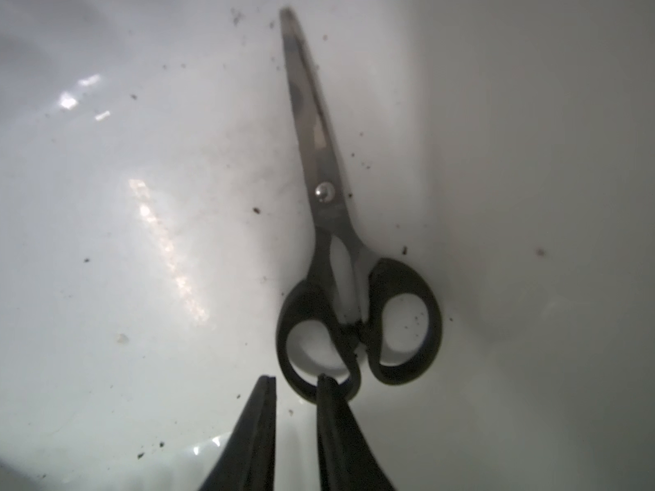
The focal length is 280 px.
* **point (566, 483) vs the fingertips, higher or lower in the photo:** Lower.
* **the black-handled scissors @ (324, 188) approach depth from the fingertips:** 0.017 m.
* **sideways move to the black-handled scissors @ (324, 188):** Right 0.007 m.
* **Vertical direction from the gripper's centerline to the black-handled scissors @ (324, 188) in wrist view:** Up.
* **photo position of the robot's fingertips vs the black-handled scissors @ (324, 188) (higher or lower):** Lower.
